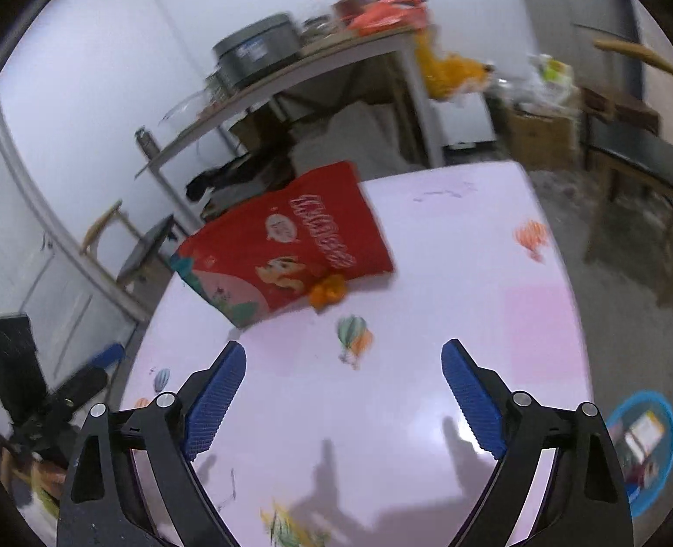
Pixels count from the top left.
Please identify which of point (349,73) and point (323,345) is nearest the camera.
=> point (323,345)
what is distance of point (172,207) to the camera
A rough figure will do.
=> around 57 inches
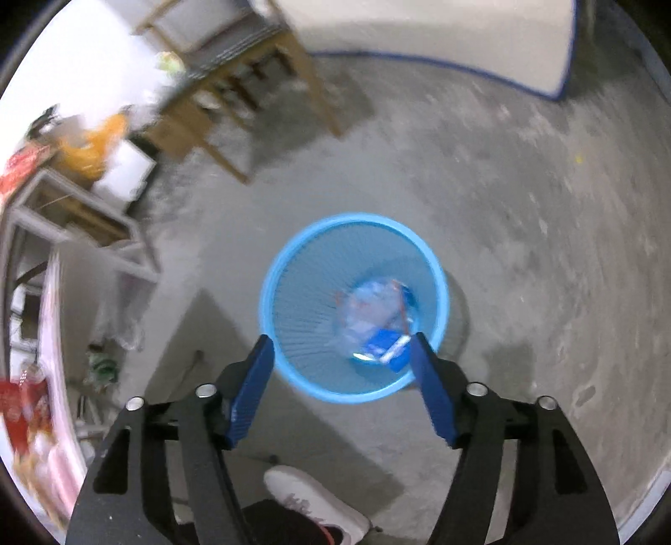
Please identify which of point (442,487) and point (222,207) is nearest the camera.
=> point (442,487)
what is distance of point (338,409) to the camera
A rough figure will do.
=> around 19 inches
